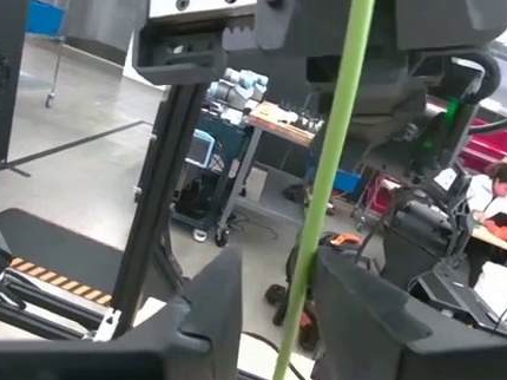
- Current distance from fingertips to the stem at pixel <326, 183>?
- 28 mm
